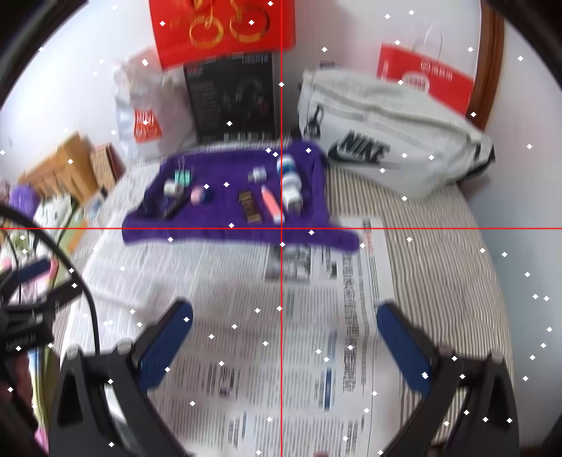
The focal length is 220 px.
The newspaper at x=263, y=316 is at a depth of 24.8 cm.
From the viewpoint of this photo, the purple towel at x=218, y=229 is 30.0 cm away.
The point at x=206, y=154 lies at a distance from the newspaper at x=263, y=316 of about 36.0 cm.
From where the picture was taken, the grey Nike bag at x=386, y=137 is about 31.7 cm away.
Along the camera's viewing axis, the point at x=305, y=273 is 28.7 cm out.
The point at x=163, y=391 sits 18.4 cm from the camera.
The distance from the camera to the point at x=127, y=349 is 5.8 cm.
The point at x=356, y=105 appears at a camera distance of 32.8 cm.
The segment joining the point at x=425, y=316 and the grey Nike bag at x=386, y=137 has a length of 29.4 cm.
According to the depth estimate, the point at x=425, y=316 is 23.7 cm from the camera.
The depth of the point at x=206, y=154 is 42.3 cm.
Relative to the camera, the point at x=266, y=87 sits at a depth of 38.5 cm.
